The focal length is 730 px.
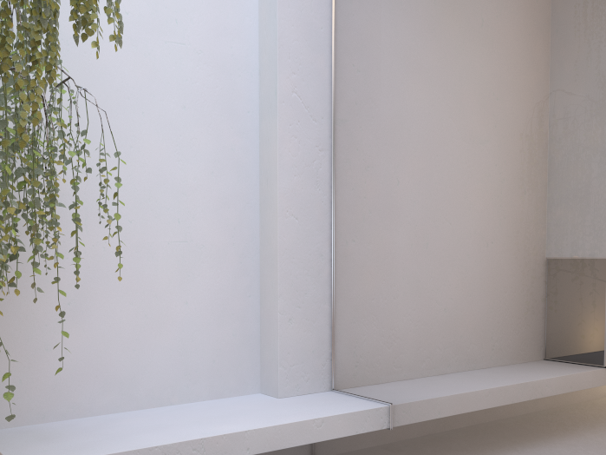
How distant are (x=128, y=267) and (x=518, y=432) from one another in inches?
72.3

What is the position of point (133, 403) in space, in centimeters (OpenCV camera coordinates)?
(-72, 78, 338)

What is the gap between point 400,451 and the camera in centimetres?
314

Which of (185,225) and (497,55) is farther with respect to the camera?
(185,225)

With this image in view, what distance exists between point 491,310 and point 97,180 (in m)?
1.76

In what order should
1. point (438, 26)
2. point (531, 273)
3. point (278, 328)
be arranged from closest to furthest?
point (531, 273)
point (438, 26)
point (278, 328)

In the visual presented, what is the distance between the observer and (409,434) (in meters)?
3.09

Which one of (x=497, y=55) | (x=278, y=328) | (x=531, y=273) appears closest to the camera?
(x=531, y=273)

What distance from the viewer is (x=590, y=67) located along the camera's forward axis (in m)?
2.31

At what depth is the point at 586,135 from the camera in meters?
2.32

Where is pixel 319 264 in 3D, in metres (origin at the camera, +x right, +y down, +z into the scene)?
(0.08, 0.18, 3.64)

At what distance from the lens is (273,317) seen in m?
3.56

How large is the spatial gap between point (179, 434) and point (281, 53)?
5.81 feet

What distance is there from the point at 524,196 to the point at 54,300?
195cm

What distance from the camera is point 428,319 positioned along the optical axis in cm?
300

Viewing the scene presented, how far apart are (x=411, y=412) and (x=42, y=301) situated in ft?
5.15

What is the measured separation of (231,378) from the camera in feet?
11.8

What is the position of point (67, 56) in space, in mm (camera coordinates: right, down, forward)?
(-933, -676, 3326)

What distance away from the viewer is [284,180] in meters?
3.57

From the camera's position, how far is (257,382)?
366 centimetres

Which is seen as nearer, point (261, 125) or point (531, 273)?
point (531, 273)

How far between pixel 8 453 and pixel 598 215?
215 cm

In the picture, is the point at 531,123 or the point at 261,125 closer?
the point at 531,123
